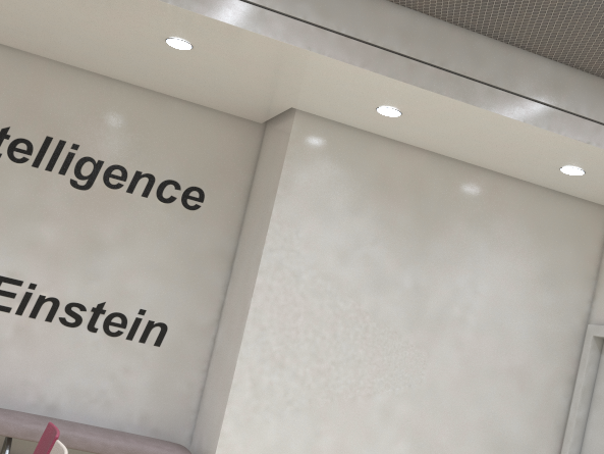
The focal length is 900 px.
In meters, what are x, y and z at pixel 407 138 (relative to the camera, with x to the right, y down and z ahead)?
(0.88, -0.74, 7.67)

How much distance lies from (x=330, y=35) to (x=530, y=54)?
59.6 inches

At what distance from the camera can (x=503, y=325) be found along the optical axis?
8.16m

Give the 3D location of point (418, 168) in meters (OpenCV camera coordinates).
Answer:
(1.00, -0.50, 7.95)

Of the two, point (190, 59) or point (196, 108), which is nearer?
point (190, 59)

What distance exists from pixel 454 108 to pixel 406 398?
2.64 meters

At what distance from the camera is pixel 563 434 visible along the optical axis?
8.33 meters

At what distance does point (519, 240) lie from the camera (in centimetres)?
825

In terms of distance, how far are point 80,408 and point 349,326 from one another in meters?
2.44

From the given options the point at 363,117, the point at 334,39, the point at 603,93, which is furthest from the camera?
the point at 363,117

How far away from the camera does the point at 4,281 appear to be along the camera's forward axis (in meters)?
7.55

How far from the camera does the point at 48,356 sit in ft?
25.1

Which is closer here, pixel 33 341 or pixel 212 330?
pixel 33 341

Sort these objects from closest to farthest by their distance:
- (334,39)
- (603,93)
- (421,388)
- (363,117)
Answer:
(334,39)
(603,93)
(363,117)
(421,388)

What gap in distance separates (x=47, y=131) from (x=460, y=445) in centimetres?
453

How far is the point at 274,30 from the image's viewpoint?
593cm

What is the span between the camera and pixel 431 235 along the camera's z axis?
26.1ft

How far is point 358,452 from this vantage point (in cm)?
764

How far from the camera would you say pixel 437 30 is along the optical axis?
249 inches

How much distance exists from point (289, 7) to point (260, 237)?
225cm

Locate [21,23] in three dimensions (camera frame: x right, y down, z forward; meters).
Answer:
(-2.14, -1.54, 6.86)

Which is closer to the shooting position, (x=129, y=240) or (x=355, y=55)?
(x=355, y=55)

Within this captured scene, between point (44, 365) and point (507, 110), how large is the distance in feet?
14.2
